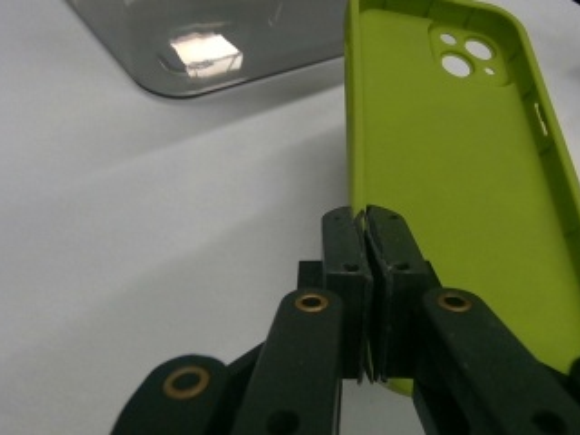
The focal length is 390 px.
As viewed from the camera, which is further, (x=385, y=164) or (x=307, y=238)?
(x=307, y=238)

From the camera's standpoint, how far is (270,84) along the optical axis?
0.21m

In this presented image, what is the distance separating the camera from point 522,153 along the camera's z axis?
0.432ft

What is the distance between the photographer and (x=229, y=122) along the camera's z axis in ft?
0.62

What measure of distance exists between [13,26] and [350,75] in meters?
0.17

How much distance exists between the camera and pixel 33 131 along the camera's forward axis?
0.533 feet

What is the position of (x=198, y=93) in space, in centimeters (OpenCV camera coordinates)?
(-4.4, -6.0, 19.3)

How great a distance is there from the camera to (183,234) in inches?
5.86

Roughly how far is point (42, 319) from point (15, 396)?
0.069 ft

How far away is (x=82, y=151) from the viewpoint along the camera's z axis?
16.2 centimetres

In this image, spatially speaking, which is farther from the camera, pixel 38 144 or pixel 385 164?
pixel 38 144

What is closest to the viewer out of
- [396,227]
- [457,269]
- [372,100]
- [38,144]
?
[396,227]

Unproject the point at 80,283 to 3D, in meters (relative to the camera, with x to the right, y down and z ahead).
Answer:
(-0.067, 0.021, 0.131)

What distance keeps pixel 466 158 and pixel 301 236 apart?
0.225ft

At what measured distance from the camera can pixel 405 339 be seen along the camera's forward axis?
2.51 inches

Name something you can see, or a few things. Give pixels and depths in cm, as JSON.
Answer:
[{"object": "lime-green phone case", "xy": [468, 173], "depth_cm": 12.5}]

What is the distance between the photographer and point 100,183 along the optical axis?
0.15m

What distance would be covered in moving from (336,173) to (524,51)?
9.2 cm
